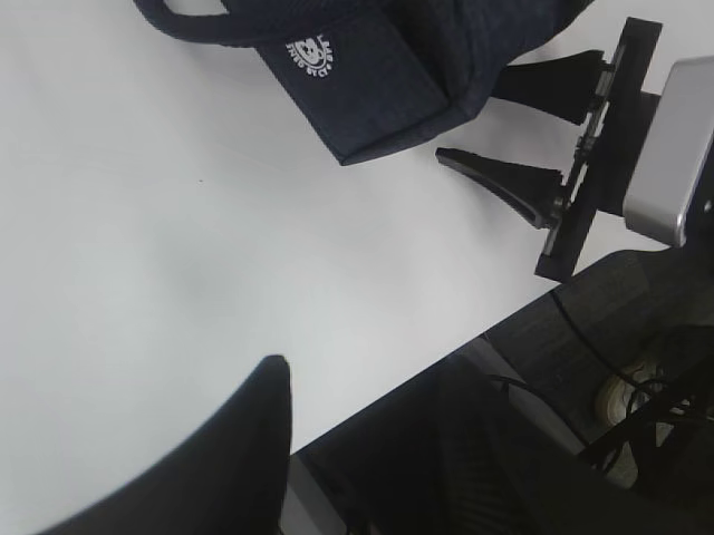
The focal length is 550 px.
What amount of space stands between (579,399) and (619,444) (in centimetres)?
83.8

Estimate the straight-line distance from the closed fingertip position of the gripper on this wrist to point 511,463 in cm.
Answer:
4.8

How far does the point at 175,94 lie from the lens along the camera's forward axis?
1.093 ft

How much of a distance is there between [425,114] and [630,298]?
126.5 centimetres

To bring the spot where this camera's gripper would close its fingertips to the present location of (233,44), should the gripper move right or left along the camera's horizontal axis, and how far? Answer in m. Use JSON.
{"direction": "left", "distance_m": 0.050}

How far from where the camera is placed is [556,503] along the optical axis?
6.7 cm

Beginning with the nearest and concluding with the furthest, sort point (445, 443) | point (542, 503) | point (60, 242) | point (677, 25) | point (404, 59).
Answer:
1. point (542, 503)
2. point (445, 443)
3. point (404, 59)
4. point (60, 242)
5. point (677, 25)

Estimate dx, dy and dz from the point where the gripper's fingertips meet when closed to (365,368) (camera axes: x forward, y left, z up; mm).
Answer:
(265, -2, -52)

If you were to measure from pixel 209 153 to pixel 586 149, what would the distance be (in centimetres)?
21.8

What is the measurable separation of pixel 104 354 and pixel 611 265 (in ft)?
4.087

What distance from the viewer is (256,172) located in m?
0.351

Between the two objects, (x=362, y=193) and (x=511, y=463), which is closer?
(x=511, y=463)

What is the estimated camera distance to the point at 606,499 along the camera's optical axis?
0.068 metres

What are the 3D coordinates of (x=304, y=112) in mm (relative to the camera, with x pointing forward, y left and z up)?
(343, 34, 86)

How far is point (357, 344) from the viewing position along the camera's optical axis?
38.2 cm

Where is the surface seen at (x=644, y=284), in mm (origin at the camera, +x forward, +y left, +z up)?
(1351, -697, -86)

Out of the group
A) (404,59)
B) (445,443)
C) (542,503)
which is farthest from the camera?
(404,59)

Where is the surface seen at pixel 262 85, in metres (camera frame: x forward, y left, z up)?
(0.348, 0.061, 0.104)

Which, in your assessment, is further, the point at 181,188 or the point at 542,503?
the point at 181,188

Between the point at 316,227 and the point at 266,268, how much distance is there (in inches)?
1.68

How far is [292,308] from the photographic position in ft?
1.202

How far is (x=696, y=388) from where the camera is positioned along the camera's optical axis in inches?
19.28

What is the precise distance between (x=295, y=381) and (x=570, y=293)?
107.0 centimetres

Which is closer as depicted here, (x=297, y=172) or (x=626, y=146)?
(x=626, y=146)

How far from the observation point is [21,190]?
12.34 inches

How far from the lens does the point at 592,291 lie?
131.1 cm

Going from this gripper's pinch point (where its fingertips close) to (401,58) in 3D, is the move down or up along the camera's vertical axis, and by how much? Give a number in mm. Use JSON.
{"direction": "up", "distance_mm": 116}
